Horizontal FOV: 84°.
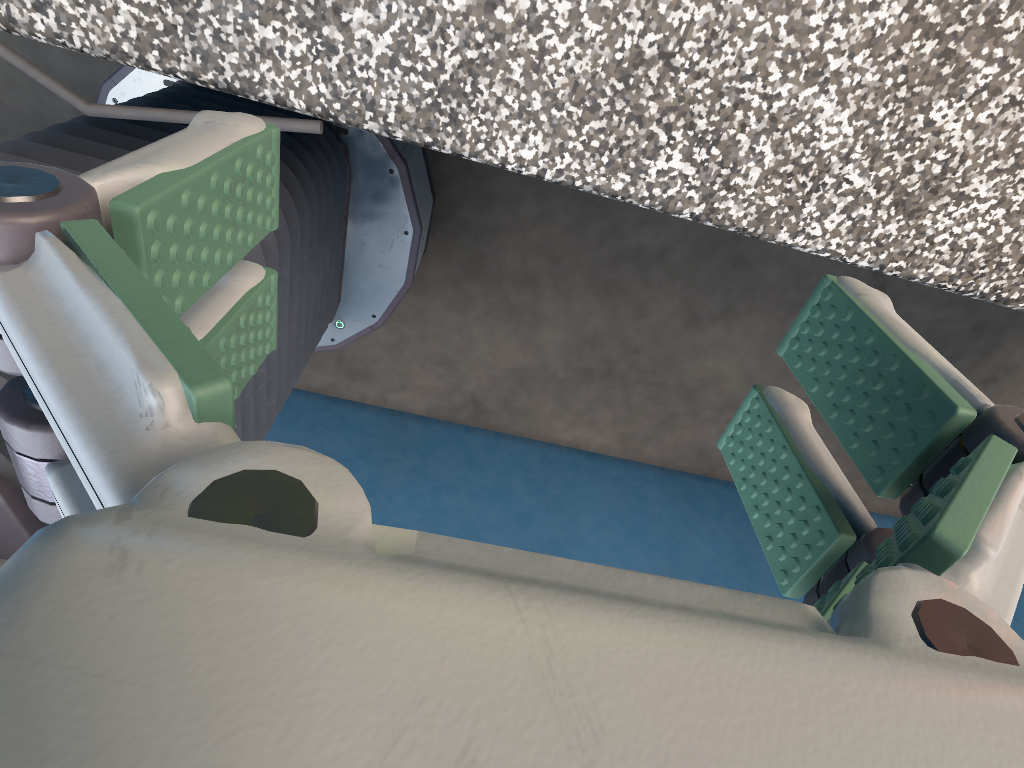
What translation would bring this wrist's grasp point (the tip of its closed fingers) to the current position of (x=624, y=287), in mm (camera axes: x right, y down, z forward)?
(268, -218, 1260)

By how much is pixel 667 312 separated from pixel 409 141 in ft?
3.515

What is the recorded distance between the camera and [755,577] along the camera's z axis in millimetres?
1483

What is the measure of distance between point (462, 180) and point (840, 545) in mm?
1249

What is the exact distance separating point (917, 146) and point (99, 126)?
2.809 ft

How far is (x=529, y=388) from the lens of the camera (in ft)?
5.178

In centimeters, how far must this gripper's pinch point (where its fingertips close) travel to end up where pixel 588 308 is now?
132.2

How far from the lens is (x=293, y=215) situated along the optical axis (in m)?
0.750

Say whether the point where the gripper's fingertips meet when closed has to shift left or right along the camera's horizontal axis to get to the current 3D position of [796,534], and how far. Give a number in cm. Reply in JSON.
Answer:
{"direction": "right", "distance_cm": 5.1}

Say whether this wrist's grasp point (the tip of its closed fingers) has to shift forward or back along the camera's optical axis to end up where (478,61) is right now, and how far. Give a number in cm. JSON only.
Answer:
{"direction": "forward", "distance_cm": 29.7}

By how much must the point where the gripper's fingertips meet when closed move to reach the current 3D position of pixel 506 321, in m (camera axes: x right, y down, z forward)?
(-0.019, -0.143, 1.326)

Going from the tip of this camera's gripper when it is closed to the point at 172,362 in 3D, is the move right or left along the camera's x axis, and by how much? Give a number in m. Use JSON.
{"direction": "left", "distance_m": 0.035}

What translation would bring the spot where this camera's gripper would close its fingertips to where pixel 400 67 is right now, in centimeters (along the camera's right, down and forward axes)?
(-8.9, -22.1, 30.1)

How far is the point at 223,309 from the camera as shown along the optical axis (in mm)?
107

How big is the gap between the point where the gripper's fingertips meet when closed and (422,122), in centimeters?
38.3

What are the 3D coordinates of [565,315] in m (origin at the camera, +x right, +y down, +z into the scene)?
(0.135, -0.173, 1.439)

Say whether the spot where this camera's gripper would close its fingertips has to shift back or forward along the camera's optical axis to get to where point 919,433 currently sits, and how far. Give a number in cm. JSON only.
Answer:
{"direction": "back", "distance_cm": 3.8}

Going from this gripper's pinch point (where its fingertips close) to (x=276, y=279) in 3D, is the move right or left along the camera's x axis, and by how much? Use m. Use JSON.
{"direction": "left", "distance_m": 0.056}

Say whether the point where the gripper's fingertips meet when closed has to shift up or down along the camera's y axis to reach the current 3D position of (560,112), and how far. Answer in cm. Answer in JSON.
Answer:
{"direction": "up", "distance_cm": 19.5}

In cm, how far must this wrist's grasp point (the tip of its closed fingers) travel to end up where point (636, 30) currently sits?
37.9
